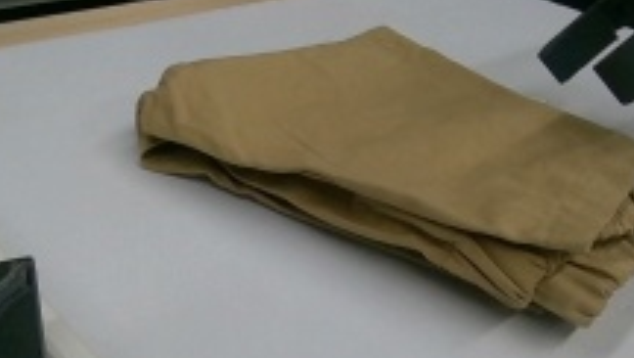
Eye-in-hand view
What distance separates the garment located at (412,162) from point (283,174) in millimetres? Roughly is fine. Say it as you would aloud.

fifty-nine millimetres

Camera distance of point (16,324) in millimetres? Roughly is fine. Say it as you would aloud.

seventy-eight millimetres

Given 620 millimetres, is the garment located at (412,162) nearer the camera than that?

yes

